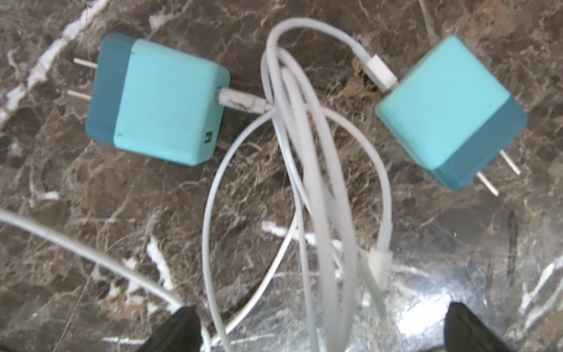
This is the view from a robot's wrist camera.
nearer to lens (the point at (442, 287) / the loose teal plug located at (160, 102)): the loose teal plug located at (160, 102)
